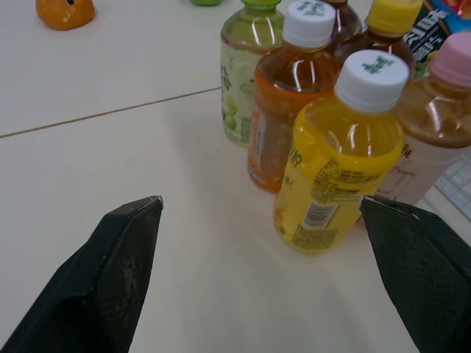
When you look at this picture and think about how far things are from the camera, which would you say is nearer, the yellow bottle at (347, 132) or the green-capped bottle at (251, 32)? The yellow bottle.
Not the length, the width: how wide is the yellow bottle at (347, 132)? 2.3 inches.
